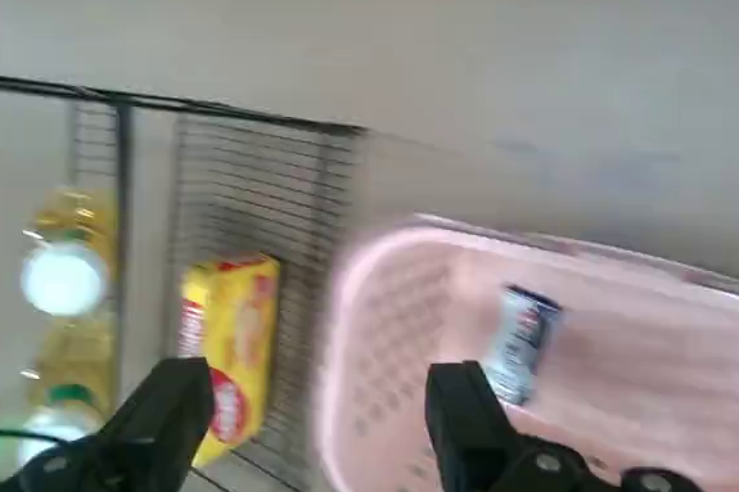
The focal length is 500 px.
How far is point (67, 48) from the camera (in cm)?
66.3
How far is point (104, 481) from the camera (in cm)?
8.8
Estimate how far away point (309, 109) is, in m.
0.494
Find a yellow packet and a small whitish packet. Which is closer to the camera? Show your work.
Yellow packet: pixel (230, 341), depth: about 48.6 cm
Small whitish packet: pixel (522, 341), depth: about 39.3 cm
Depths: 39.3 < 48.6
Answer: small whitish packet
